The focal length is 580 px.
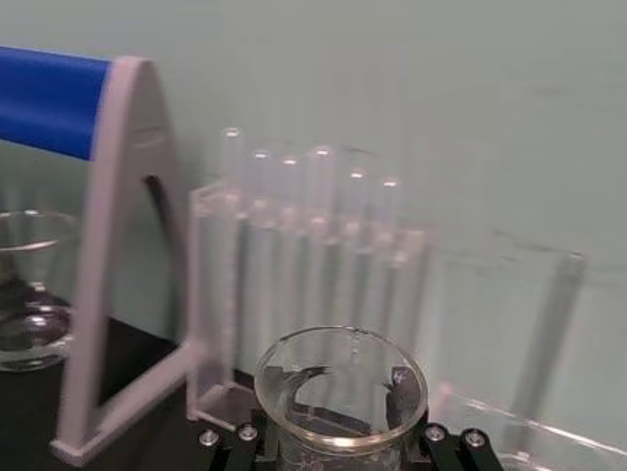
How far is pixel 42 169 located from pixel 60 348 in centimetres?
19.3

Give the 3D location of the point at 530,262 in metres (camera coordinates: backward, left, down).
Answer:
(-0.372, -0.140, 0.017)

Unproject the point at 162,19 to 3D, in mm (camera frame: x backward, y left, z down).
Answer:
(-452, 122, -174)

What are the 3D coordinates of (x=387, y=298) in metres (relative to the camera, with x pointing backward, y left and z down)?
(-0.428, -0.055, 0.047)

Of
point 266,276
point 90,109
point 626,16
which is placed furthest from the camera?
point 266,276

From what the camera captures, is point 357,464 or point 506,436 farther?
point 506,436

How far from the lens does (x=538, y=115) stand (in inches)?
13.46

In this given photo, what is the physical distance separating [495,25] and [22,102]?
330 millimetres

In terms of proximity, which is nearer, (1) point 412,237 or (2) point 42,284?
(1) point 412,237

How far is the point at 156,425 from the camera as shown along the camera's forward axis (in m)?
0.45

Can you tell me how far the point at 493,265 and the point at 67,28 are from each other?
1.369 feet

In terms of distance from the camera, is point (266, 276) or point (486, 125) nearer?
point (486, 125)

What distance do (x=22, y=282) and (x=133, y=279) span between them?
114mm

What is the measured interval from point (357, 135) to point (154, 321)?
0.29 meters

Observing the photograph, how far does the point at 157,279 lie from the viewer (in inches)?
21.52

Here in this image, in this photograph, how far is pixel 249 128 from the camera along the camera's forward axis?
1.456 feet

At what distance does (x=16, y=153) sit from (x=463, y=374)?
0.49m

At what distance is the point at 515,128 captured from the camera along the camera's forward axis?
1.150 feet

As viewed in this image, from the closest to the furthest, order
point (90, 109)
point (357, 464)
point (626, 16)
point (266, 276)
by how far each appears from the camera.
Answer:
point (357, 464)
point (626, 16)
point (90, 109)
point (266, 276)

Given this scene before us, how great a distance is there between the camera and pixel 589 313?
364 millimetres

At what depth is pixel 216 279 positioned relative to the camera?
433 millimetres

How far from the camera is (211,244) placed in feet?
1.37

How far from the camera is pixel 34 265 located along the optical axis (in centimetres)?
46.4
